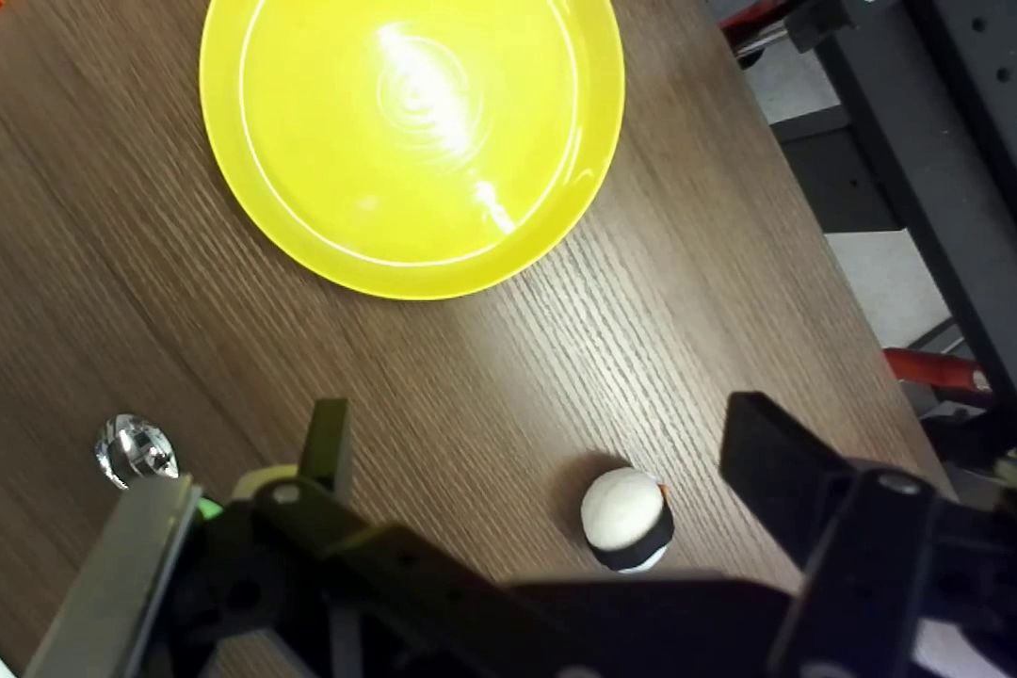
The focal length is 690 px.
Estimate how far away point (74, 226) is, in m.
0.308
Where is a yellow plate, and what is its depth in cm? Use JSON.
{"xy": [413, 116], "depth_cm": 32.1}
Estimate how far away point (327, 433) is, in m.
0.138
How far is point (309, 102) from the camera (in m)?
0.313
